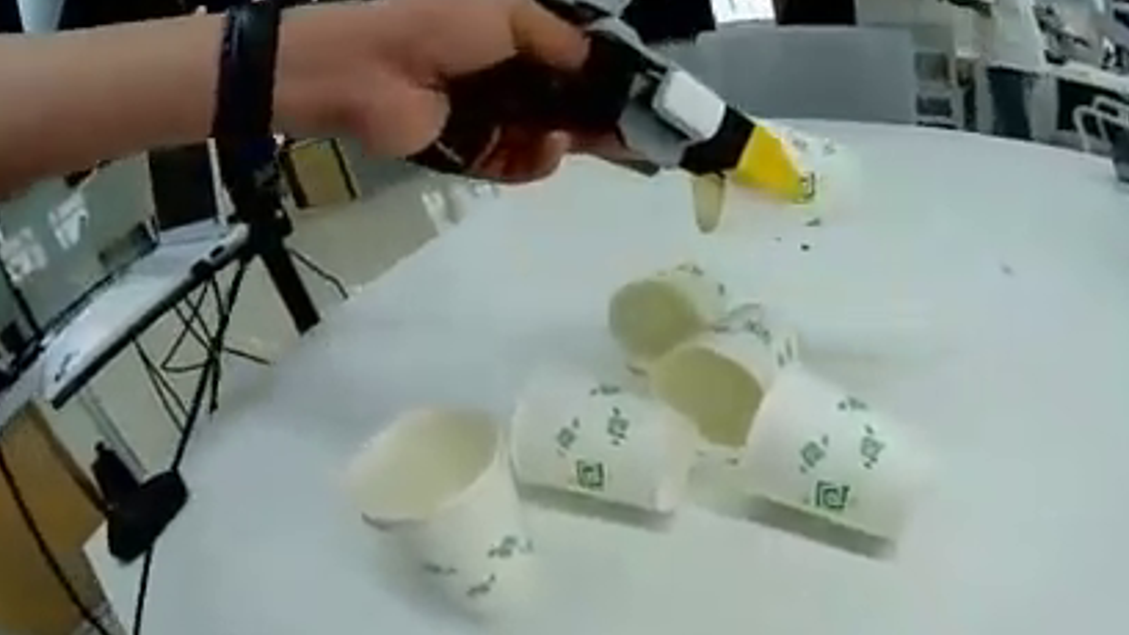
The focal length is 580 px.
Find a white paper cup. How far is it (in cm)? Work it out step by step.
Position in the image: (597, 440)
Edge pixels: (515, 420), (690, 460)
Size in the image = √((690 - 515)² + (460 - 420)²) = 180 px
Real size ≈ 9.4 cm
Depth = focal length × real size / size in the image = 580 × 9.4 / 180 = 30.3 cm
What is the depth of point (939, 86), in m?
1.77
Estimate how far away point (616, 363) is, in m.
0.43
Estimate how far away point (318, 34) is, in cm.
17.2
